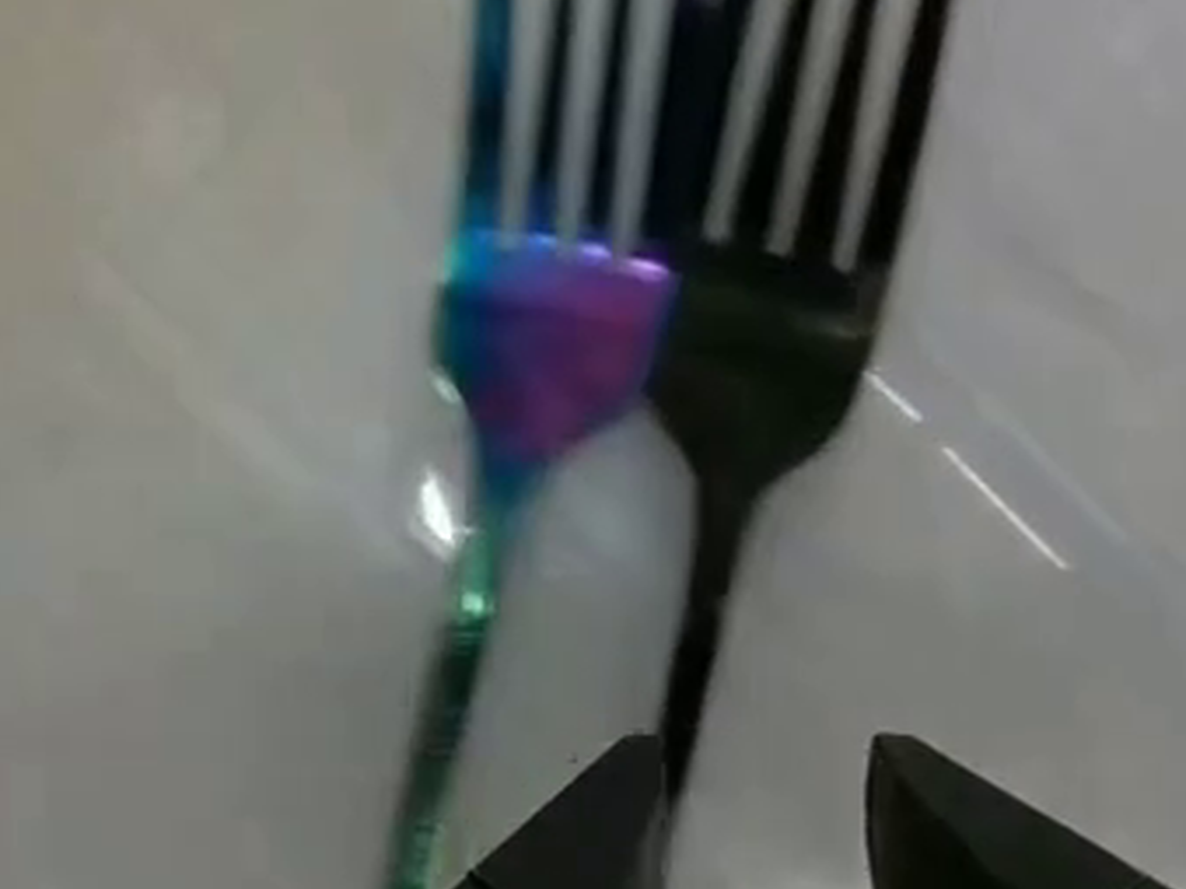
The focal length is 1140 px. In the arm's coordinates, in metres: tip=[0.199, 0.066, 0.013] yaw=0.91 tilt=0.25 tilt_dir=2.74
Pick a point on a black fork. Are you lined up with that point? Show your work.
Black fork: at (778, 225)
Where the gripper would land: (793, 756)
Error right in the image ≈ -0.003 m
Error up in the image ≈ 0.057 m
Image right, in the arm's axes = (cos(yaw), sin(yaw)) = (cos(0.91), sin(0.91)) = (0.614, 0.790)
Image up, in the arm's axes = (-sin(yaw), cos(yaw)) = (-0.790, 0.614)
Move = error right × image right + error up × image up = -0.003 × (0.614, 0.790) + 0.057 × (-0.790, 0.614) = (-0.047, 0.033) m
New position = tip + move = (0.199, 0.066) + (-0.047, 0.033) = (0.152, 0.099) m
Length of the move = √((-0.047)² + 0.033²) = 0.057 m
Lined up (within 0.02 m)? 0.057 ≥ 0.02, so no
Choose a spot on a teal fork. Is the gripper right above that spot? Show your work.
Teal fork: at (509, 369)
Where the gripper would land: (793, 756)
Error right in the image ≈ -0.032 m
Error up in the image ≈ 0.042 m
Image right, in the arm's axes = (cos(yaw), sin(yaw)) = (cos(0.91), sin(0.91)) = (0.614, 0.790)
Image up, in the arm's axes = (-sin(yaw), cos(yaw)) = (-0.790, 0.614)
Move = error right × image right + error up × image up = -0.032 × (0.614, 0.790) + 0.042 × (-0.790, 0.614) = (-0.053, 0.001) m
New position = tip + move = (0.199, 0.066) + (-0.053, 0.001) = (0.146, 0.067) m
Length of the move = √((-0.053)² + 0.001²) = 0.053 m
Lined up (within 0.02 m)? 0.053 ≥ 0.02, so no
